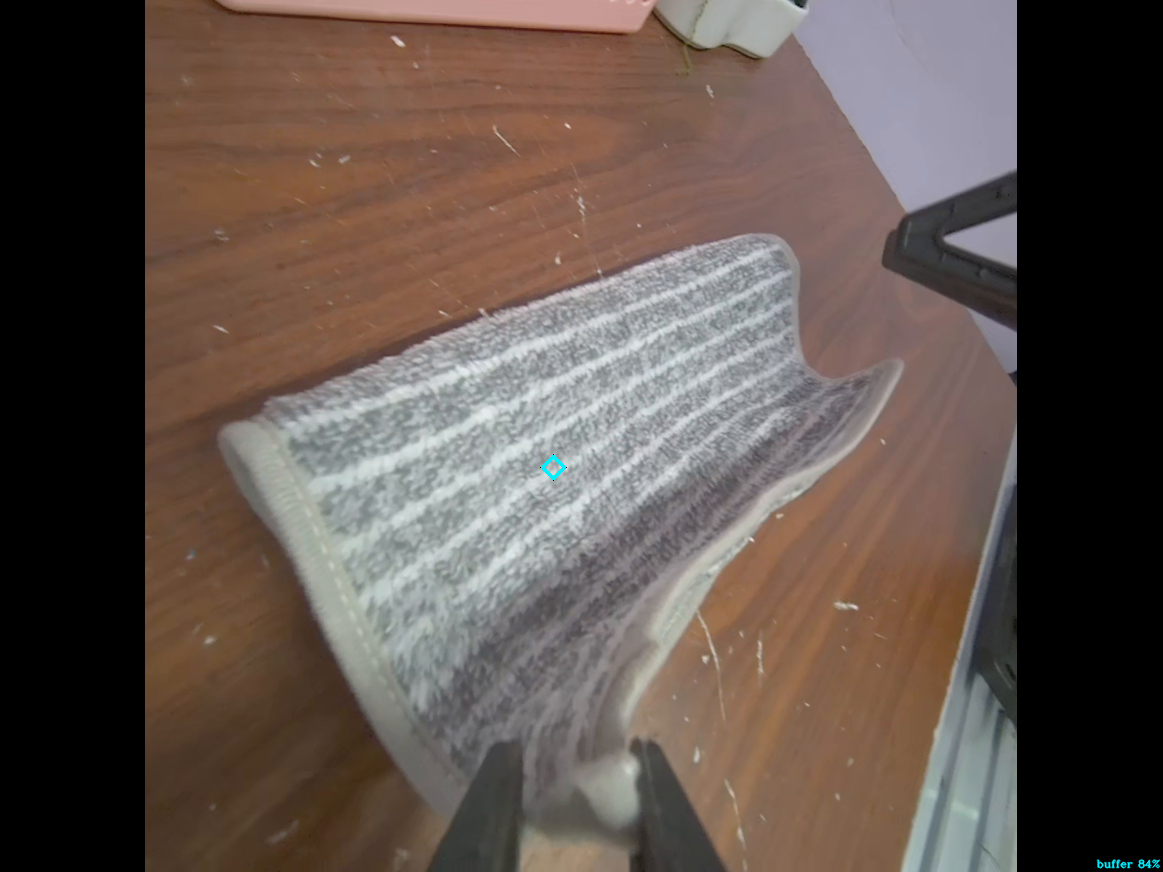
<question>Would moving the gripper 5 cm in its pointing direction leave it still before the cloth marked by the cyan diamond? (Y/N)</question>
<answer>Y.</answer>
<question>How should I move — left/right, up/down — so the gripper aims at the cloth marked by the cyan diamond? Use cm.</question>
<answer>0.6 cm left, then 1.1 cm up.</answer>
